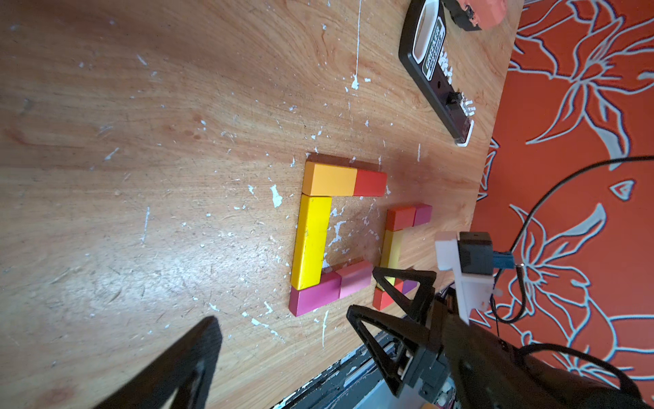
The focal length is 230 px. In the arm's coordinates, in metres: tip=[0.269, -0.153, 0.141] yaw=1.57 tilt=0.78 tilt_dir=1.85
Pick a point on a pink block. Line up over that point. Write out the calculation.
Pink block: pixel (310, 299)
Spot straight below the gripper: (224, 234)
Gap right in the image ≈ 0.073 m
Gap up in the image ≈ -0.089 m
Image right, in the arm's axes = (cos(yaw), sin(yaw)) = (cos(1.57), sin(1.57)) = (0.001, 1.000)
Image up, in the arm's axes = (-sin(yaw), cos(yaw)) = (-1.000, 0.001)
Move = gap right * image right + gap up * image up = 0.073 * (0.001, 1.000) + (-0.089) * (-1.000, 0.001) = (0.089, 0.073) m
New position = tip + move = (0.269, -0.153) + (0.089, 0.073) = (0.358, -0.080) m
Distance to move = sqrt(0.089^2 + 0.073^2) = 0.115 m
Lined up already (within 0.02 m)? 0.115 >= 0.02, so no
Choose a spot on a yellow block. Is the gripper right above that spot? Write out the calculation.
Yellow block: pixel (314, 206)
Spot straight below the gripper: (224, 234)
Gap right in the image ≈ 0.080 m
Gap up in the image ≈ 0.007 m
Image right, in the arm's axes = (cos(yaw), sin(yaw)) = (cos(1.57), sin(1.57)) = (0.001, 1.000)
Image up, in the arm's axes = (-sin(yaw), cos(yaw)) = (-1.000, 0.001)
Move = gap right * image right + gap up * image up = 0.080 * (0.001, 1.000) + 0.007 * (-1.000, 0.001) = (-0.007, 0.080) m
New position = tip + move = (0.269, -0.153) + (-0.007, 0.080) = (0.262, -0.073) m
Distance to move = sqrt((-0.007)^2 + 0.080^2) = 0.080 m
Lined up (within 0.02 m)? 0.080 >= 0.02, so no
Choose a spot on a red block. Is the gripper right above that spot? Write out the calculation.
Red block: pixel (371, 181)
Spot straight below the gripper: (224, 234)
Gap right in the image ≈ 0.164 m
Gap up in the image ≈ 0.019 m
Image right, in the arm's axes = (cos(yaw), sin(yaw)) = (cos(1.57), sin(1.57)) = (0.001, 1.000)
Image up, in the arm's axes = (-sin(yaw), cos(yaw)) = (-1.000, 0.001)
Move = gap right * image right + gap up * image up = 0.164 * (0.001, 1.000) + 0.019 * (-1.000, 0.001) = (-0.019, 0.164) m
New position = tip + move = (0.269, -0.153) + (-0.019, 0.164) = (0.250, 0.011) m
Distance to move = sqrt((-0.019)^2 + 0.164^2) = 0.165 m
Lined up (within 0.02 m)? 0.165 >= 0.02, so no
